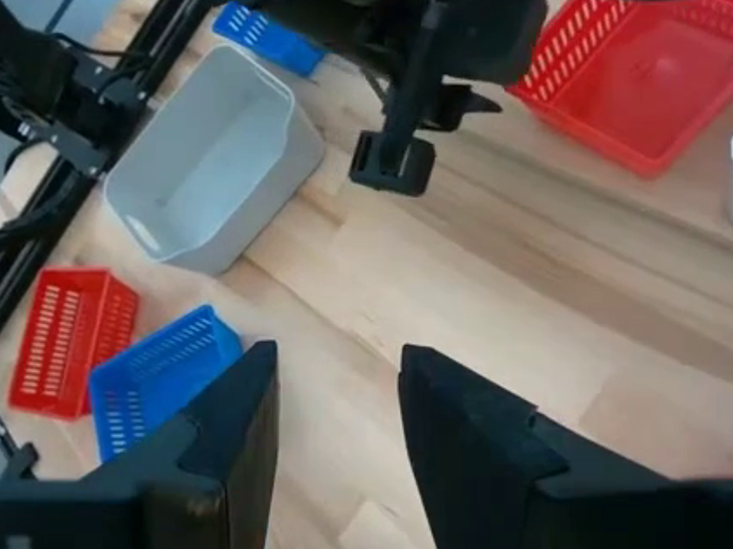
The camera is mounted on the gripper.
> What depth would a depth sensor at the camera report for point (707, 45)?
40 centimetres
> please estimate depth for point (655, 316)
41 centimetres
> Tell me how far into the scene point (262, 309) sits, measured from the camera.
52 centimetres
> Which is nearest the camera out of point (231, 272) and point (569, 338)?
Point (569, 338)
